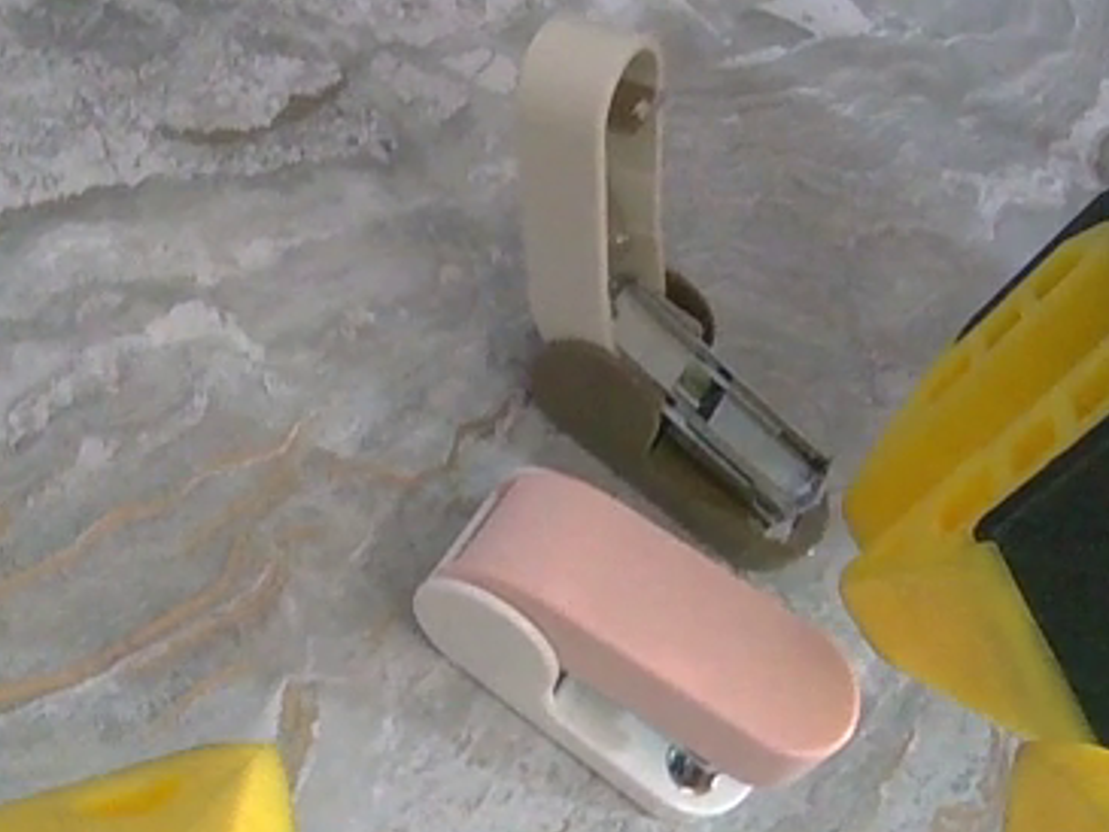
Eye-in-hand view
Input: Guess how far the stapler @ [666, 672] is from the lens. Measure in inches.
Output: 6.8
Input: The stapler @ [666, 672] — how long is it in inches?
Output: 2.4
